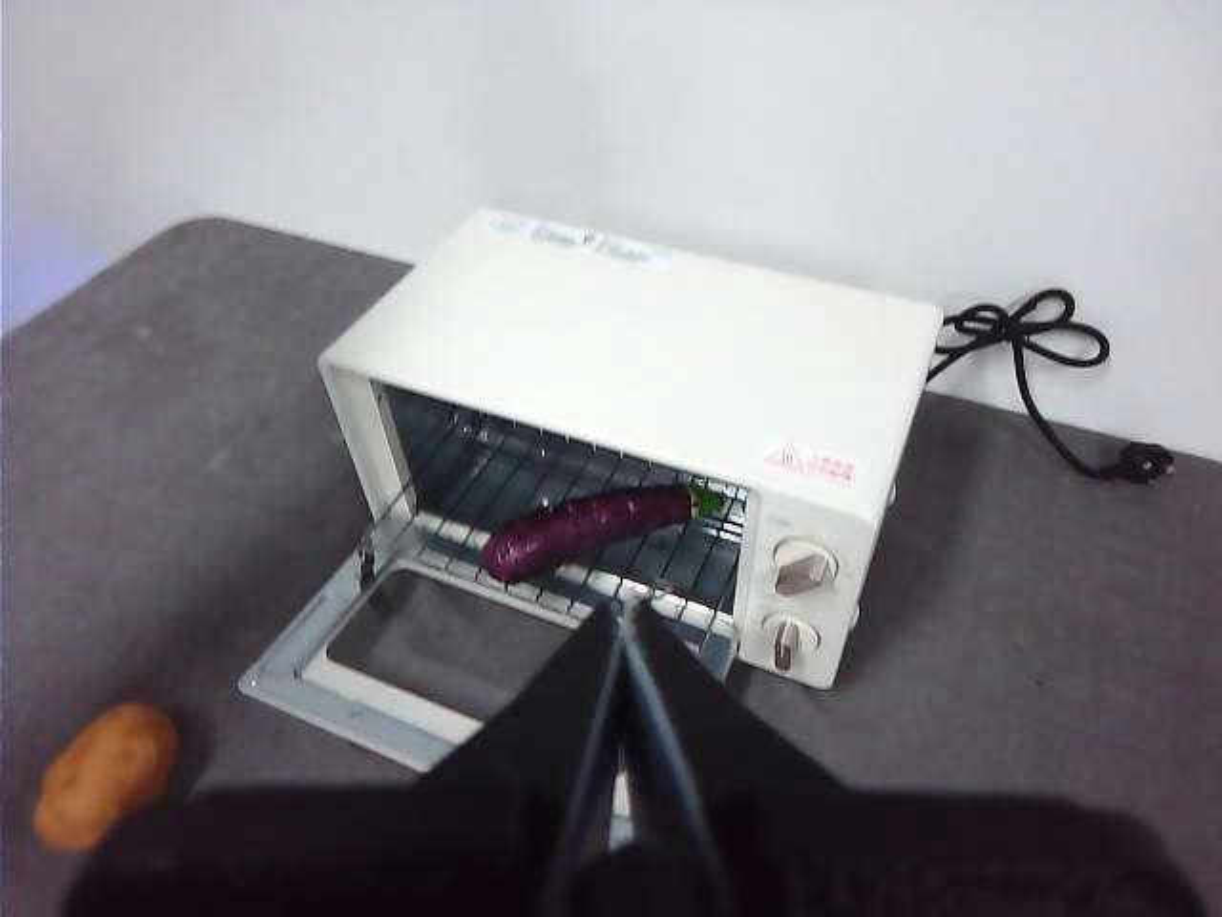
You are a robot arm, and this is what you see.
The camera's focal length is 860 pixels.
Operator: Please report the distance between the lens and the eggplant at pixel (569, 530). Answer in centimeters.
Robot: 55.9
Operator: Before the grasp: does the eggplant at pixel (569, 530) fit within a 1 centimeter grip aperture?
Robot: No.
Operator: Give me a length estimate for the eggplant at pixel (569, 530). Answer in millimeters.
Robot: 152
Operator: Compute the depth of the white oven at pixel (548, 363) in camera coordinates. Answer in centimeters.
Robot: 54.7
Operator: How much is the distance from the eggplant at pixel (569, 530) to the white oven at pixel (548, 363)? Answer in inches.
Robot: 4.3
